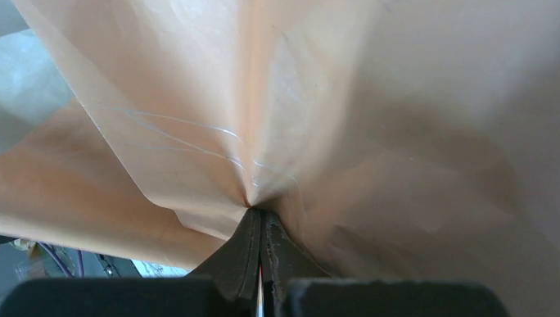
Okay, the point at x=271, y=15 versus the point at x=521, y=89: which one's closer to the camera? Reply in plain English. Of the point at x=271, y=15 and the point at x=521, y=89, the shallower in depth is the point at x=521, y=89.
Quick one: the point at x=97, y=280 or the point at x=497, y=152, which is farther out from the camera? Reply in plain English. When the point at x=497, y=152 and the point at x=97, y=280 are compared by camera distance, the farther is the point at x=497, y=152.
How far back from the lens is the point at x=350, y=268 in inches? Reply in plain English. The point at x=350, y=268 sits 4.8in from the camera.
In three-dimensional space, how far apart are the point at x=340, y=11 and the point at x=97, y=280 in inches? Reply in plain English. As the crow flies, the point at x=340, y=11 to the point at x=97, y=280 is 3.4in.
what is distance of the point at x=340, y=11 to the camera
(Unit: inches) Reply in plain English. The distance from the camera to the point at x=340, y=11 comes out to 3.7in.
